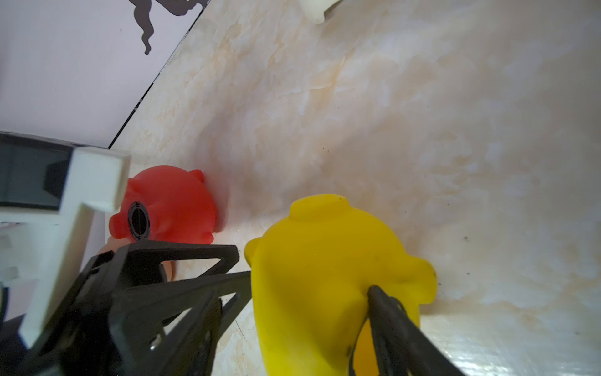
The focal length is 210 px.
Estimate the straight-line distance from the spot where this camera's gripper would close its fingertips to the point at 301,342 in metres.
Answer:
0.019

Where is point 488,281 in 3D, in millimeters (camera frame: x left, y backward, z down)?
(-124, -134, 60)

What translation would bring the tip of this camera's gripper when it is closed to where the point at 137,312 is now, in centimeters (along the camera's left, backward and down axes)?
(7.8, -0.9, 1.0)

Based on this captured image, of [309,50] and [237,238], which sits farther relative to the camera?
[237,238]

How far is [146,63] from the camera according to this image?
0.488m

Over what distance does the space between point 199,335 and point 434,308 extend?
0.156 m

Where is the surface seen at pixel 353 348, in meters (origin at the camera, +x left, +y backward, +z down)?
(-0.026, -0.091, 0.067)

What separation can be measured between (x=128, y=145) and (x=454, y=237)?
699 millimetres

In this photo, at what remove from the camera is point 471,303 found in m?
0.137

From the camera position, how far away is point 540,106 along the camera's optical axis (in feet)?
0.412

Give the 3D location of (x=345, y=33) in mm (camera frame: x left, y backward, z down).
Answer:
(-52, -206, -134)

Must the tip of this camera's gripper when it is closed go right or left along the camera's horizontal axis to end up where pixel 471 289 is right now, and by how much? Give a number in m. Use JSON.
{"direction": "right", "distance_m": 0.117}

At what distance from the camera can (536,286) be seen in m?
0.122

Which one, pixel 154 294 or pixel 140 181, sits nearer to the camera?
pixel 154 294

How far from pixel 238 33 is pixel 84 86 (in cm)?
46.6

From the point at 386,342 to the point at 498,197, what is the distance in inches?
4.57

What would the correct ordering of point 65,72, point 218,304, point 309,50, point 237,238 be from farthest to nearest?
point 65,72 → point 237,238 → point 309,50 → point 218,304

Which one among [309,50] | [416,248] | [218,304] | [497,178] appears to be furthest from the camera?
[309,50]

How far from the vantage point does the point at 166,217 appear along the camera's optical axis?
22.2 centimetres

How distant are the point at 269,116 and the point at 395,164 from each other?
0.512ft

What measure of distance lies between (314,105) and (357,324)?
0.185 meters

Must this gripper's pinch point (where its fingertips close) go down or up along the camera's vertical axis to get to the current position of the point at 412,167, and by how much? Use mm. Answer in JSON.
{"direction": "up", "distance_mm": 60}

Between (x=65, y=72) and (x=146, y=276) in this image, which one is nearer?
(x=146, y=276)

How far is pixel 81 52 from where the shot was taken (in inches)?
17.31

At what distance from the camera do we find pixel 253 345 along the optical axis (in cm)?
24.8

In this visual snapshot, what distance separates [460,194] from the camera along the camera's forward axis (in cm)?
14.5

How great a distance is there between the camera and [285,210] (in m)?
0.234
